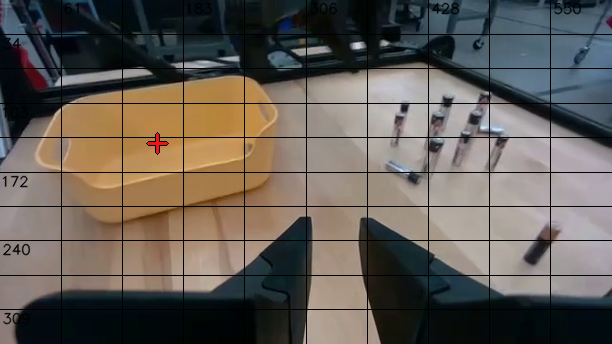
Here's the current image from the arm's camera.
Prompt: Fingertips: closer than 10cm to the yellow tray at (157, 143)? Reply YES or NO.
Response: NO

